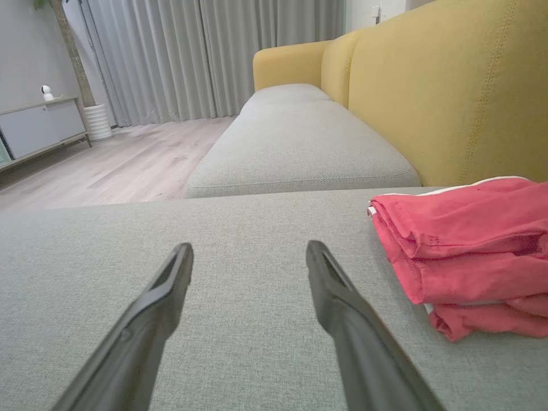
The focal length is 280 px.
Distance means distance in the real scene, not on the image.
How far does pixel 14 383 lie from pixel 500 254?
0.38m

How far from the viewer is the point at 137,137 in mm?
3054

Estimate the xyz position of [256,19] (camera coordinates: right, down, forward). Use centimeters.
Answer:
(-21.1, -210.4, 331.4)

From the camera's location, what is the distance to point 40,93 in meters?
2.54

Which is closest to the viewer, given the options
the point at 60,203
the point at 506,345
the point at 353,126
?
the point at 506,345

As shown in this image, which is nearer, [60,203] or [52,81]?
[60,203]

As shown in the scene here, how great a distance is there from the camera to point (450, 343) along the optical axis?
208mm

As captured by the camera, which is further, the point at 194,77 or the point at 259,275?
the point at 194,77

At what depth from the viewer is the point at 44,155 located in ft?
8.77

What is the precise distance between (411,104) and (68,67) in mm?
3594

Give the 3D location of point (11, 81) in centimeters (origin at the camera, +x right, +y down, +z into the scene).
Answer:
(-228.9, -110.2, 225.3)

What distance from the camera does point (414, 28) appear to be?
77.0 cm

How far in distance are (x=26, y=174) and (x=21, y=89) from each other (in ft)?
2.85

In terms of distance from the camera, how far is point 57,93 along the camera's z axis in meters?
2.76

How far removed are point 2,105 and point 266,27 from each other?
108.57 inches

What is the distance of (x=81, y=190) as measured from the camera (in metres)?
1.69

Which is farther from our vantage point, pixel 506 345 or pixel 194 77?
pixel 194 77

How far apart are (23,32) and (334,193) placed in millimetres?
3472

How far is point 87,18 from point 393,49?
13.013 ft

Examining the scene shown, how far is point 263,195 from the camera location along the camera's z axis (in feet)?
1.62

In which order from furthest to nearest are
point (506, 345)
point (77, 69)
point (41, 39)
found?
point (77, 69) → point (41, 39) → point (506, 345)

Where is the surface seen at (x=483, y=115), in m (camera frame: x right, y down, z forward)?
(0.362, -0.155, 0.525)

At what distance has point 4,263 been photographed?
1.054ft
